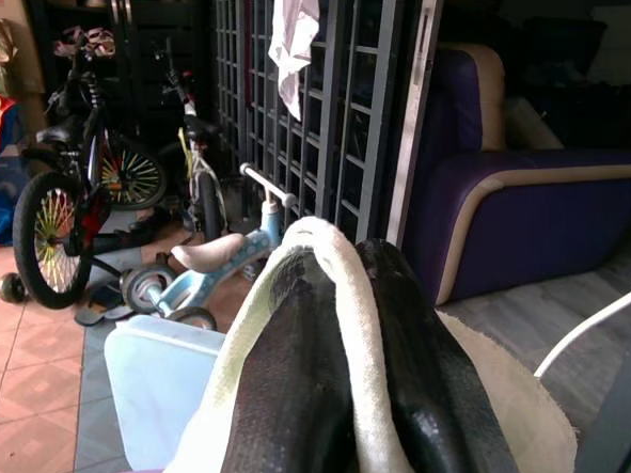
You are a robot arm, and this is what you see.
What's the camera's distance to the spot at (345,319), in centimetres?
It's roughly 6.4 cm from the lens.

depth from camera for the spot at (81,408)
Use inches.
Around 42.3 in.

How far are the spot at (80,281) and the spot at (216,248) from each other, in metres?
Straight line: 0.529 m.

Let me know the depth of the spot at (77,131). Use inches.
Maybe 56.5 in.

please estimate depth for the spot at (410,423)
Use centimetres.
Looks like 5.7 cm.

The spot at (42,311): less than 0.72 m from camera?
No

